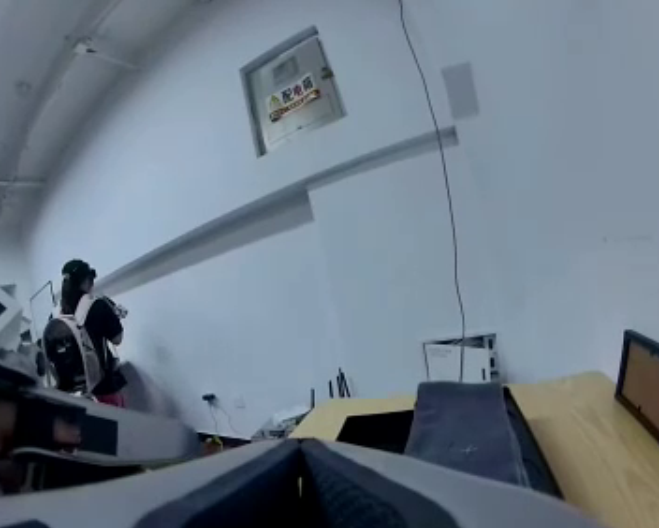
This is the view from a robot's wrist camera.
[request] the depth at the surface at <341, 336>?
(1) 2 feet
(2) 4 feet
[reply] (2) 4 feet
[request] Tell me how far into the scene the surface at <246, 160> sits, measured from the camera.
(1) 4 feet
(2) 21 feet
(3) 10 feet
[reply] (1) 4 feet
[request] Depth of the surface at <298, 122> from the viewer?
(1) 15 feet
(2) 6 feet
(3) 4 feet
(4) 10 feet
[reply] (3) 4 feet
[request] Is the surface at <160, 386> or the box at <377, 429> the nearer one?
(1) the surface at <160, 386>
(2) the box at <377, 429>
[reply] (2) the box at <377, 429>
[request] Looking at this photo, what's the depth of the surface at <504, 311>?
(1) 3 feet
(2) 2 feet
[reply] (1) 3 feet
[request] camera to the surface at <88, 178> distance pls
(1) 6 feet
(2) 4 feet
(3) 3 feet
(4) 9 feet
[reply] (1) 6 feet
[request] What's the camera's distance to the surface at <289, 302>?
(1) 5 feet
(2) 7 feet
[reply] (1) 5 feet
